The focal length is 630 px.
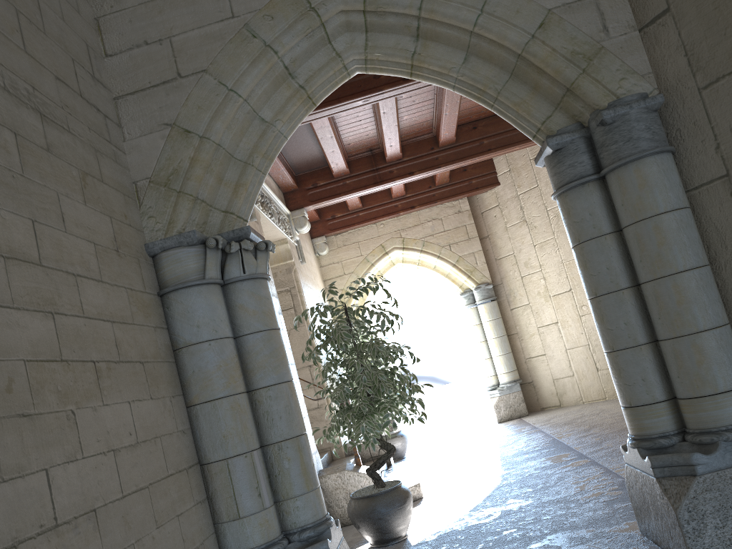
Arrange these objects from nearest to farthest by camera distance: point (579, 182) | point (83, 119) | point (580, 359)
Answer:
point (83, 119), point (579, 182), point (580, 359)

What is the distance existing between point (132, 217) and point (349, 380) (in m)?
1.82

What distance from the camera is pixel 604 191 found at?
8.48 feet

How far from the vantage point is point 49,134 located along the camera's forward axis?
79.7 inches

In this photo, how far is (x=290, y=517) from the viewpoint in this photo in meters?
2.56

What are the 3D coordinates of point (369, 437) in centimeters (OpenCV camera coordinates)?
(2, 78, 371)

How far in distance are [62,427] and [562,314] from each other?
6904 millimetres

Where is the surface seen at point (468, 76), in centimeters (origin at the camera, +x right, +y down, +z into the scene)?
(44, -97, 270)

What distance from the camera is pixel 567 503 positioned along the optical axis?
3.60 m

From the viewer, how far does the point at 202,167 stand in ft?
8.55

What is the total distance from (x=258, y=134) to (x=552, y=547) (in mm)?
2310

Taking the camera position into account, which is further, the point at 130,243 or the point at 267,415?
the point at 267,415

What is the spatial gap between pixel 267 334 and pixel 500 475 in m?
2.87

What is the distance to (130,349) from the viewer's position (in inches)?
85.5

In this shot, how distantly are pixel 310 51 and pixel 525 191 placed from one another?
568cm

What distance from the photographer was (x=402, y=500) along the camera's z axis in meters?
3.73

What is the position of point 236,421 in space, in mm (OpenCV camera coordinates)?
(-508, 462, 2493)

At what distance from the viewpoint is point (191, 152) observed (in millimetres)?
2614

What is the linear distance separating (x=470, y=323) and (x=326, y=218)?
2.35 meters

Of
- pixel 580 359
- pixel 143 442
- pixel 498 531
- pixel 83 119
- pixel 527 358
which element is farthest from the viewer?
pixel 527 358

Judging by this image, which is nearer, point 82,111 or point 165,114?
point 82,111

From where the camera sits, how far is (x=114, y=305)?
214 centimetres

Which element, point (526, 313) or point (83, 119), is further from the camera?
point (526, 313)
